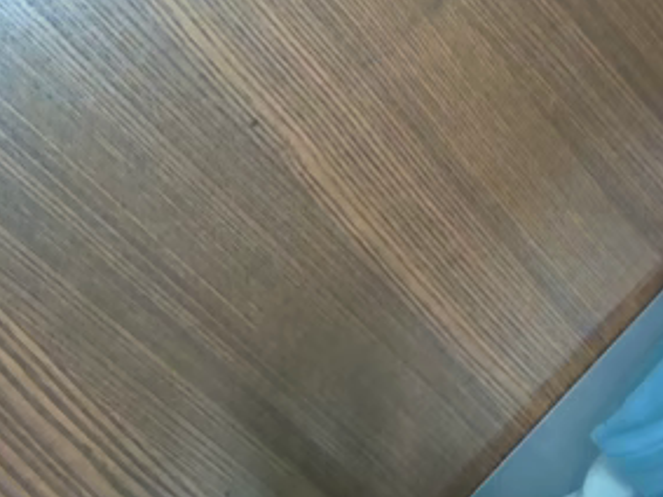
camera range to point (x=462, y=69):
325 millimetres
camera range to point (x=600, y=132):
345 millimetres
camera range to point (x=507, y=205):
338 millimetres
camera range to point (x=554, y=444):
344 millimetres
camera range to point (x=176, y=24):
293 millimetres
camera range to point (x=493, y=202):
337 millimetres
